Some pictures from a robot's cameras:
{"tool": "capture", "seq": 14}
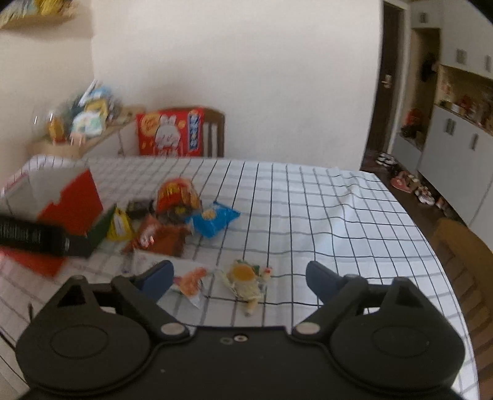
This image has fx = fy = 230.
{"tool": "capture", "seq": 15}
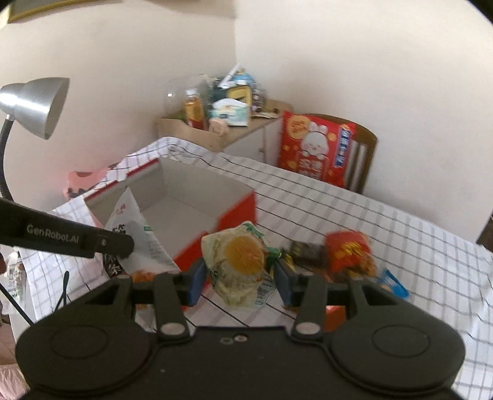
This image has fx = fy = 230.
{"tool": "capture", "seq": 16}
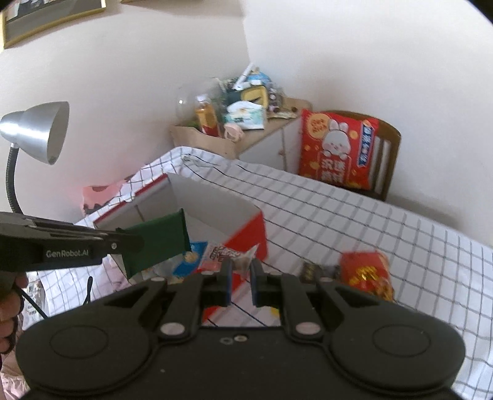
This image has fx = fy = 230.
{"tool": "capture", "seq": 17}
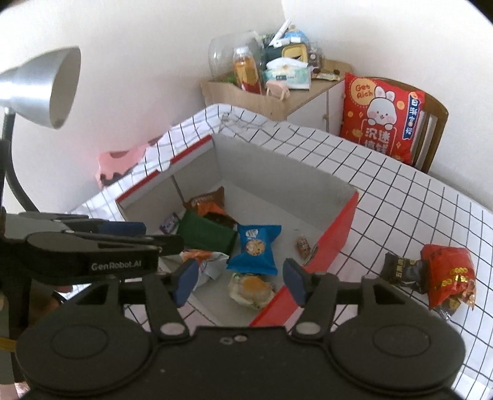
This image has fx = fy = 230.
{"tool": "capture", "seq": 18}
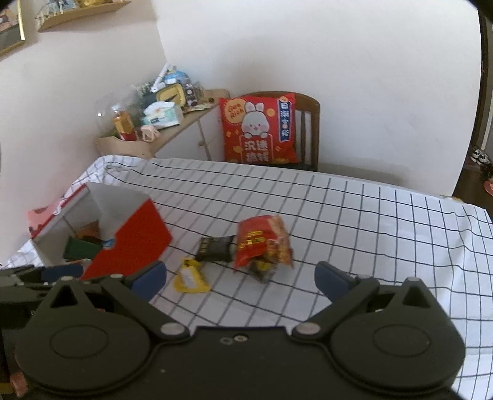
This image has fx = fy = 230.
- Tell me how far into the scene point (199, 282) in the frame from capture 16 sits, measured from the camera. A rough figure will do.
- 0.09 m
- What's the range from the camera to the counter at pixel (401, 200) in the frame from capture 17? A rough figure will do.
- 0.35 m
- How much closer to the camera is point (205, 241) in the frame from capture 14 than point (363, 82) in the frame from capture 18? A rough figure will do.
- 0.40 m
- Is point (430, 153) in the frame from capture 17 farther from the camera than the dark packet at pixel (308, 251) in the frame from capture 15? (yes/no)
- yes
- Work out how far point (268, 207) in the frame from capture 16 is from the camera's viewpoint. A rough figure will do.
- 0.52 m
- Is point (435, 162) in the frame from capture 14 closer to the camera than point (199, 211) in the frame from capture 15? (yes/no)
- no
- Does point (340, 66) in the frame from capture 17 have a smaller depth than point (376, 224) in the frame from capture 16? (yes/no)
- no
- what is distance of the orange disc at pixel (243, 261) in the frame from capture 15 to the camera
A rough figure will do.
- 0.13 m
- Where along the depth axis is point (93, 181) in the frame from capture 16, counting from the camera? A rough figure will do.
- 0.69 m
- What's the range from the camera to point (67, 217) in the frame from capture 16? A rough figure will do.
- 0.64 m
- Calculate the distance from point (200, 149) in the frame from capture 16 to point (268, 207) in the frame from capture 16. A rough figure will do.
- 0.41 m
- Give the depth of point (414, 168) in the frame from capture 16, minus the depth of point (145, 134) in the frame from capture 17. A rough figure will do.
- 0.19 m
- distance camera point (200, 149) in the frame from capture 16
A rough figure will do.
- 0.80 m
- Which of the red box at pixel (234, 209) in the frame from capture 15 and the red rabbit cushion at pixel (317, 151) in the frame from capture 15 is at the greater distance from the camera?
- the red rabbit cushion
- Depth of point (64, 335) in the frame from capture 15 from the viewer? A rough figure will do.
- 0.04 m
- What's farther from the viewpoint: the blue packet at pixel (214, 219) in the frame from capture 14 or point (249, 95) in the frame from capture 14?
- point (249, 95) in the frame from capture 14
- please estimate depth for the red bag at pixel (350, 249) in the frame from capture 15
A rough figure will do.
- 0.33 m
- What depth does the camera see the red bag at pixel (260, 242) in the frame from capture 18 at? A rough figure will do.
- 0.32 m
